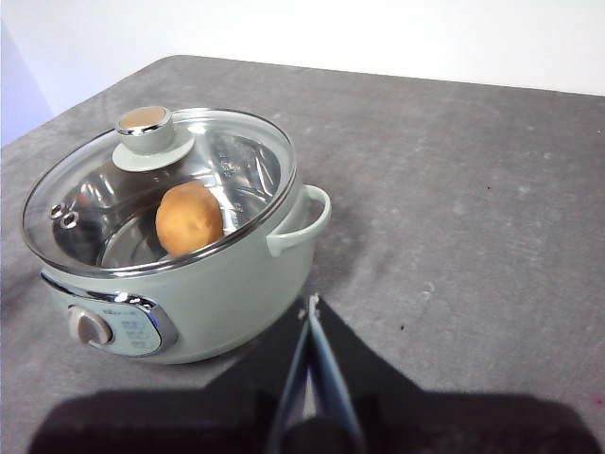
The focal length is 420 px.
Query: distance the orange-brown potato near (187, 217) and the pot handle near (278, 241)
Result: About 10.7 centimeters, straight-line.
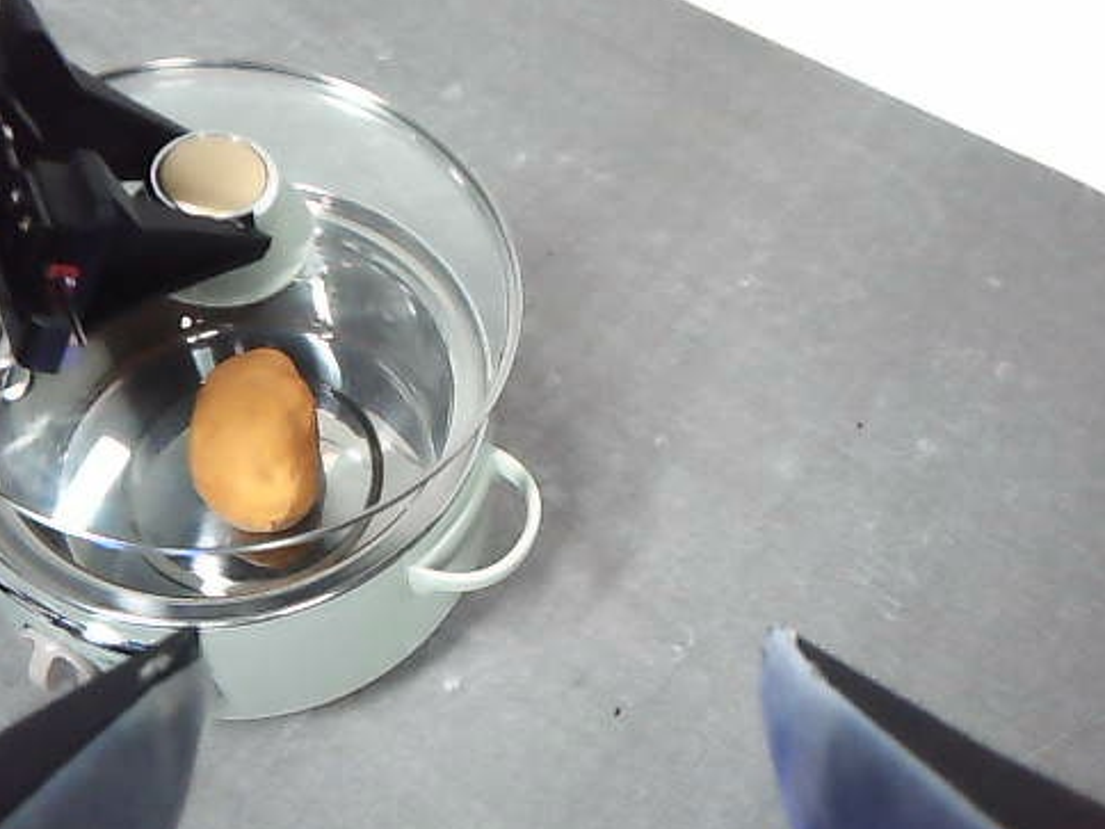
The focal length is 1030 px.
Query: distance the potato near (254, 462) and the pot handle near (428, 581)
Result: About 10.5 centimeters, straight-line.
